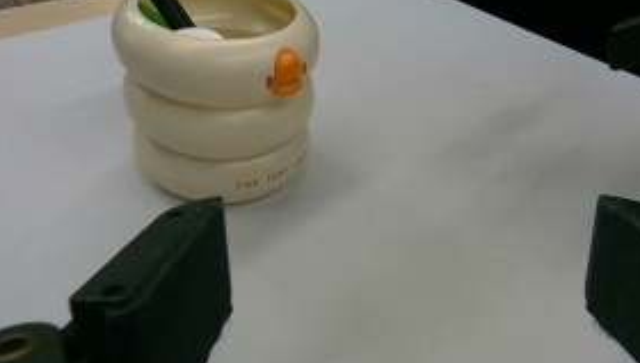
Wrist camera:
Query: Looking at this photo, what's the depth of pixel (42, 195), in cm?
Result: 28.2 centimetres.
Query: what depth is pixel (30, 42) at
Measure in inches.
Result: 15.9 inches.
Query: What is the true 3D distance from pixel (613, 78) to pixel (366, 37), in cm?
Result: 25.1 centimetres.
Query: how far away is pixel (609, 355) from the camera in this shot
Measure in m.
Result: 0.233 metres.
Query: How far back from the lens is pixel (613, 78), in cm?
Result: 47.0 centimetres.
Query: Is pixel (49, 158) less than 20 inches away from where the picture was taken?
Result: Yes.
